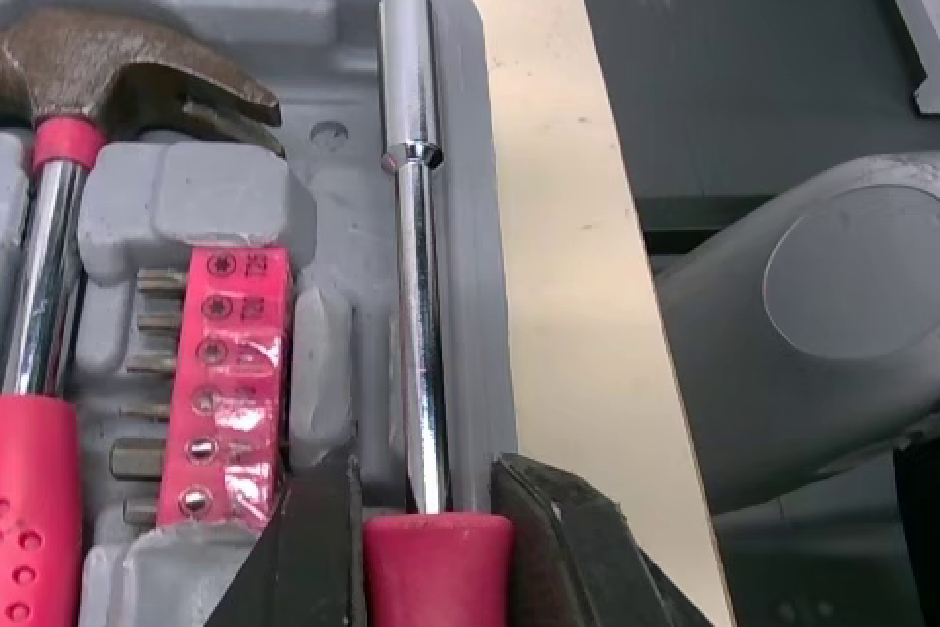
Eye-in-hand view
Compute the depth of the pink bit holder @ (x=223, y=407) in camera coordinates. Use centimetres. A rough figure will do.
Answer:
That's 11 cm.
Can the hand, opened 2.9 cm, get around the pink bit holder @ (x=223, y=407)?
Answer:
Yep
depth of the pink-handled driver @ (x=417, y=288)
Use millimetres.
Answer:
Roughly 111 mm.
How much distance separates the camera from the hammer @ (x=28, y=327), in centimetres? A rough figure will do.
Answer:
Roughly 12 cm.
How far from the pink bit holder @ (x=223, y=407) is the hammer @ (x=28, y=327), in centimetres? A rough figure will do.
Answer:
roughly 3 cm
